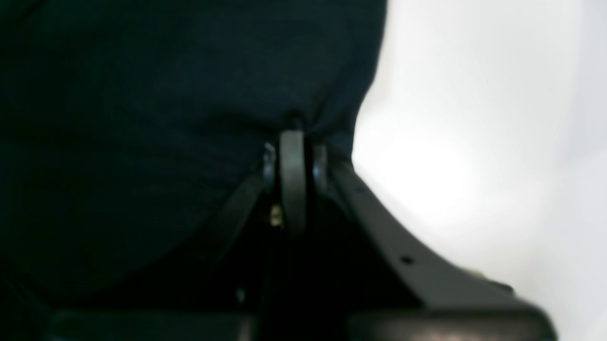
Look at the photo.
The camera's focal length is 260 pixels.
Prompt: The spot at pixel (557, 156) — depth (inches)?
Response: I'd say 5.0 inches.

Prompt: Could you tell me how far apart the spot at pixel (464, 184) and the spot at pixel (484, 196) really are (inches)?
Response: Roughly 0.5 inches.

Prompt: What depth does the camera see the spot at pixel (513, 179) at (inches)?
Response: Its depth is about 5.0 inches.

